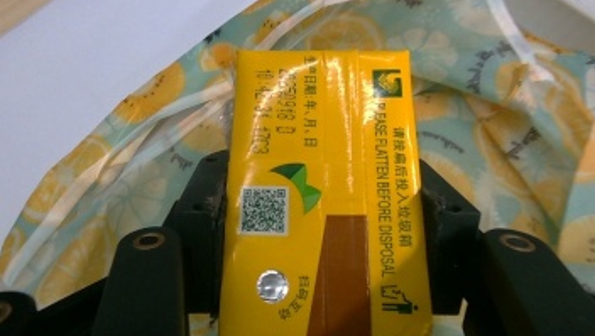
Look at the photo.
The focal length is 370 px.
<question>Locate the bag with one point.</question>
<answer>(511, 147)</answer>
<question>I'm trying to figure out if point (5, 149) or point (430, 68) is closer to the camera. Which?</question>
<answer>point (430, 68)</answer>
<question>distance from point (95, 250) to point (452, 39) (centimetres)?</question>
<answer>20.4</answer>
